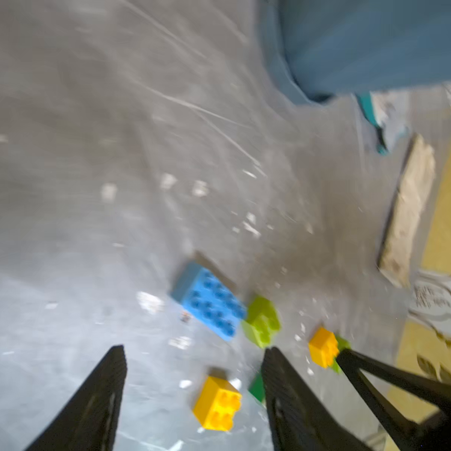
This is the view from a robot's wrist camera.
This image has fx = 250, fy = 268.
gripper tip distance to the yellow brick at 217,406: 15.7 centimetres
